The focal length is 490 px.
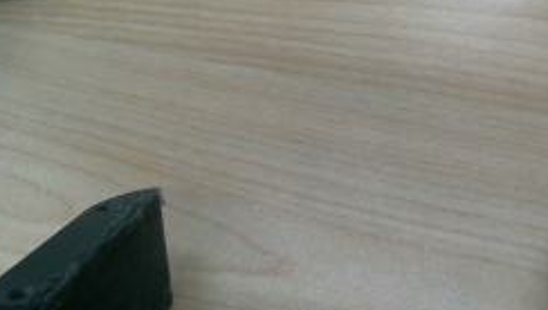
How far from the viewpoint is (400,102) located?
0.123m

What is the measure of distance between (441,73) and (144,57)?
0.262 ft

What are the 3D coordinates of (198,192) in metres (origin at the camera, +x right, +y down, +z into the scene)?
(-0.017, 0.009, 0.117)

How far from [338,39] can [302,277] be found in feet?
0.221

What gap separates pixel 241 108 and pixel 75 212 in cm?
4.6

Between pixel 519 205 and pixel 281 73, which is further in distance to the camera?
pixel 281 73

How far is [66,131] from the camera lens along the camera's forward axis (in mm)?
130

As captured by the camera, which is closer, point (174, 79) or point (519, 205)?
point (519, 205)

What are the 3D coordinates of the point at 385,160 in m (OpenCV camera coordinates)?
(0.027, 0.001, 0.115)

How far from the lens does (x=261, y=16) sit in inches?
5.60

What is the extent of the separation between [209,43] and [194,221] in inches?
2.06

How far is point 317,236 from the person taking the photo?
0.352 feet

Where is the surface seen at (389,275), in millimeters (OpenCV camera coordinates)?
(25, 26, 101)

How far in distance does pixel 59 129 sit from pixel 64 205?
0.022 m

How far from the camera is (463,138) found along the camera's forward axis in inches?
4.53

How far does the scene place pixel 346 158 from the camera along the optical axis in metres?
0.116

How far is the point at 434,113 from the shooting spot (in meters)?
0.120

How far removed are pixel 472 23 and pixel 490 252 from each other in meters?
0.068

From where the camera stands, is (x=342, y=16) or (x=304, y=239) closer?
(x=304, y=239)

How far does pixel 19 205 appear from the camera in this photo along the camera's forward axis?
0.121 metres

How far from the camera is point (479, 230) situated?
0.337 feet
